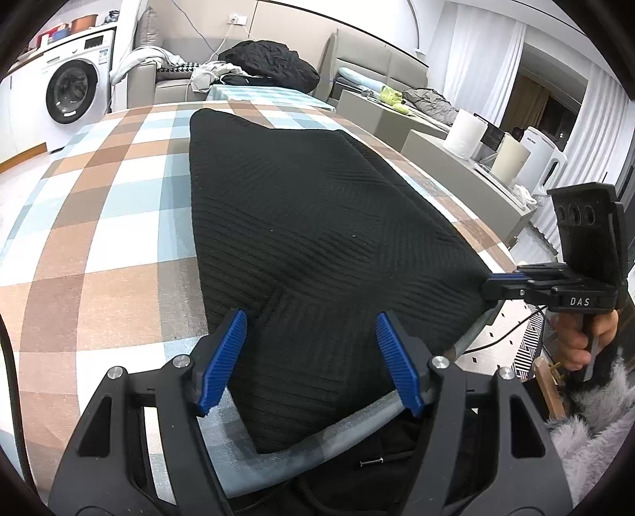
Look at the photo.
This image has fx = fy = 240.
the surface at (486, 103) ↔ the surface at (518, 195) distance (inches): 127.1
farther from lens, the surface at (222, 172) or the surface at (518, 195): surface at (518, 195)
depth excess of the surface at (486, 103) over the surface at (389, 345) (inches): 86.3
farther from viewpoint the surface at (347, 425) vs the surface at (391, 158): surface at (391, 158)
the surface at (347, 425)–the surface at (222, 172) distance (inches): 8.8
the surface at (449, 307) observed depth (inches): 6.2
distance from the surface at (449, 307) to the surface at (391, 158) (inches): 16.8
